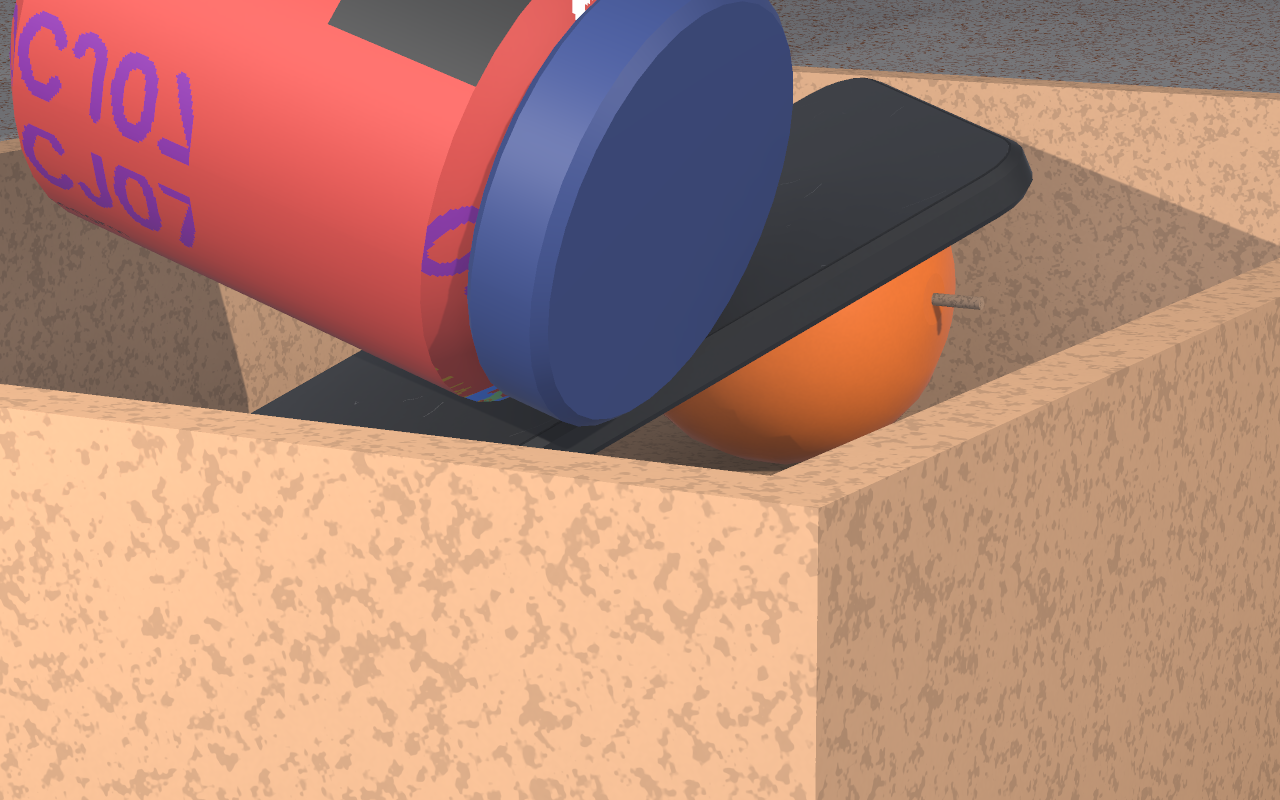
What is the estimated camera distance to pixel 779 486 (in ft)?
1.17

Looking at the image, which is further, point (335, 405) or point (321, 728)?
point (335, 405)

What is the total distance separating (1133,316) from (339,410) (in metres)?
0.19

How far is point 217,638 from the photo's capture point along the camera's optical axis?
38.7 cm

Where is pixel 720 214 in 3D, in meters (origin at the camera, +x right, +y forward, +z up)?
(0.013, 0.558, 0.030)

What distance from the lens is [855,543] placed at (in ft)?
1.17

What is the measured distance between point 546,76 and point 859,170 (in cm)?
10.7

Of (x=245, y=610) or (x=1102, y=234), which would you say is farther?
(x=1102, y=234)

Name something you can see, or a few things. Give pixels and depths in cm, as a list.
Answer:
- jar (431, 170): 51.6 cm

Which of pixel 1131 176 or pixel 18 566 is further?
pixel 1131 176

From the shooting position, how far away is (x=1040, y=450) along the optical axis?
39.8 centimetres

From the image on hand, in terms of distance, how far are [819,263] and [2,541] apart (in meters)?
0.21

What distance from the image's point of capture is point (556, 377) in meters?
0.53

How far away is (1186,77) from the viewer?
1437 mm

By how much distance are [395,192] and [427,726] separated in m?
0.16

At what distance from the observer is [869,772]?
0.36 metres

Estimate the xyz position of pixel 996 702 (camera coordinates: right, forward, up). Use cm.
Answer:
(4.1, 39.4, -3.4)

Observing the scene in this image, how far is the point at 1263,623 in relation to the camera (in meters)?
0.48
